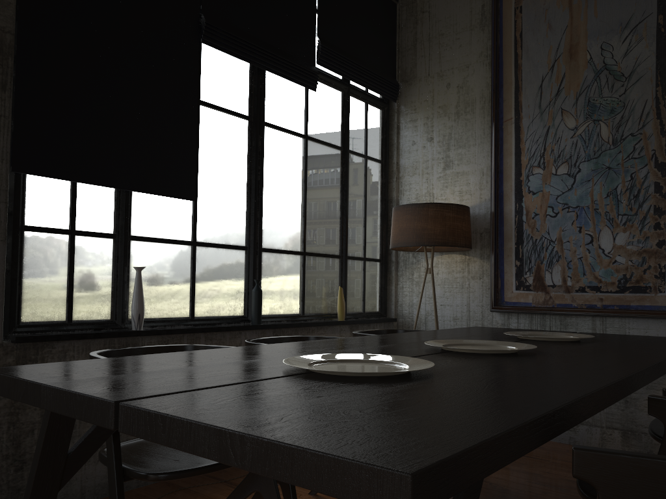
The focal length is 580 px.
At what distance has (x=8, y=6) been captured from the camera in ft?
10.1

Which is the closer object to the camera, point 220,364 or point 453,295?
point 220,364

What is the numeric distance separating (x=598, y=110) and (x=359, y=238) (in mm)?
2389

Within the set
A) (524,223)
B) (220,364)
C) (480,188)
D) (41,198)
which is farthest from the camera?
(480,188)

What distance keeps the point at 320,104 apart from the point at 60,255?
2786mm

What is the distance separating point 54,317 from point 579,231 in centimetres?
405

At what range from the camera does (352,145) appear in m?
5.65

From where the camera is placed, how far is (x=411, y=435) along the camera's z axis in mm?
1086

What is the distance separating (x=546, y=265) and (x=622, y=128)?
4.16ft

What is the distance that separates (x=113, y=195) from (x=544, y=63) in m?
3.83

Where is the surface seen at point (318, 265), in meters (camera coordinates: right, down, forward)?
(-0.13, -0.02, 5.23)

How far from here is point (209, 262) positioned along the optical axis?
426cm

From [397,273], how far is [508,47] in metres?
2.42

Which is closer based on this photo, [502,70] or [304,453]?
[304,453]

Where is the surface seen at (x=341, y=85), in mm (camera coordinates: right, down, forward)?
(83, -1738, 5480)

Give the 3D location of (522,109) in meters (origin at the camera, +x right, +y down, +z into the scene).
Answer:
(1.72, -1.44, 5.23)

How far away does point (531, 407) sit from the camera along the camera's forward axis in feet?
4.53

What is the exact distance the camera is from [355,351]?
261 cm

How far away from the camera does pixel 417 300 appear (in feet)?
19.3

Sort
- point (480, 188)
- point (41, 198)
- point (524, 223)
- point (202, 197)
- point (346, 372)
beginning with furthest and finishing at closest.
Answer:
point (480, 188) → point (524, 223) → point (202, 197) → point (41, 198) → point (346, 372)

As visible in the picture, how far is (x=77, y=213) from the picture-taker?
3477 mm

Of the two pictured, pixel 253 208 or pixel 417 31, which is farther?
pixel 417 31

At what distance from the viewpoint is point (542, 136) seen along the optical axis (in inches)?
201
